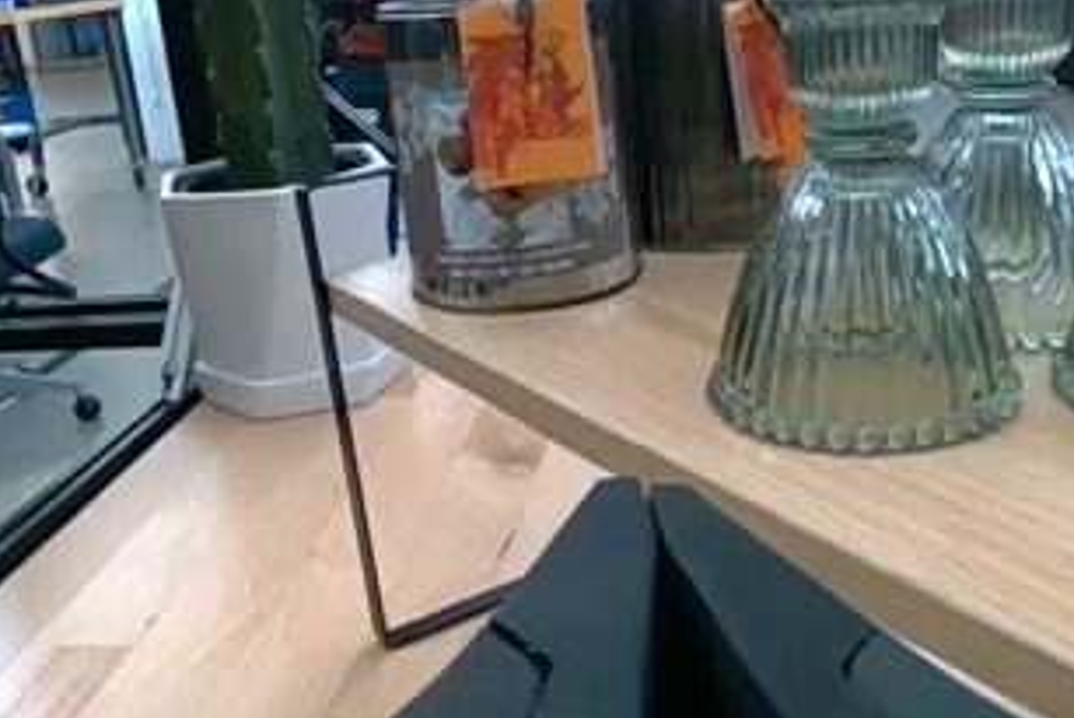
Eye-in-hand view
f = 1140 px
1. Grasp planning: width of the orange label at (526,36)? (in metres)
0.034 metres
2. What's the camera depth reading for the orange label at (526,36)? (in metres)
0.313 metres
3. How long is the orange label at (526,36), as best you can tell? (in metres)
0.051 metres
